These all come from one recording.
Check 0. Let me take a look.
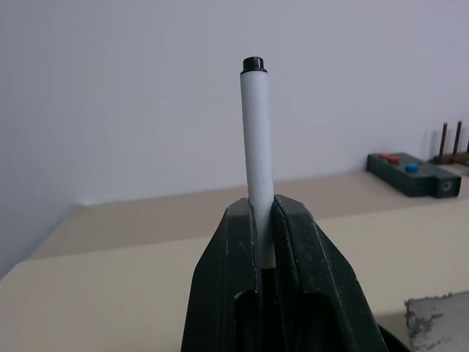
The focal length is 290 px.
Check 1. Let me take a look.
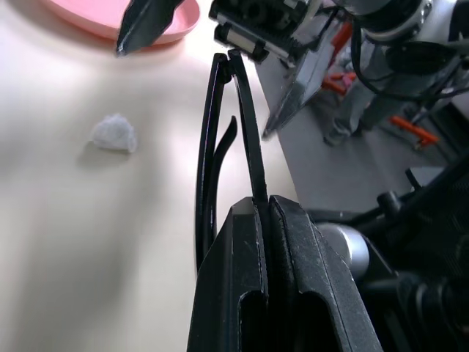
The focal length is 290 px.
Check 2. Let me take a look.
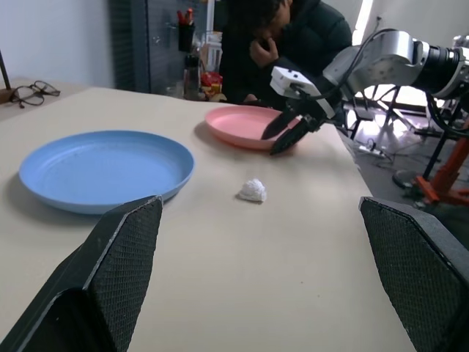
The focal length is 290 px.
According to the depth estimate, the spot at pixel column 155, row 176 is fourteen inches from the camera.
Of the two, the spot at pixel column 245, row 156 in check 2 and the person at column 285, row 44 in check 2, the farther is the person at column 285, row 44 in check 2.
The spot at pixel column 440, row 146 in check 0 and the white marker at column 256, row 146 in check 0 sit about twenty-nine inches from each other.
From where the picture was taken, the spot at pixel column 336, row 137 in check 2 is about twenty-three inches away.
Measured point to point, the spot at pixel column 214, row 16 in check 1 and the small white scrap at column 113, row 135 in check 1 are five inches apart.
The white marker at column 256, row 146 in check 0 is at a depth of four inches.
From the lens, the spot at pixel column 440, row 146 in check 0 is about twenty-six inches away.
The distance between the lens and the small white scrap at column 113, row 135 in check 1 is nine inches.
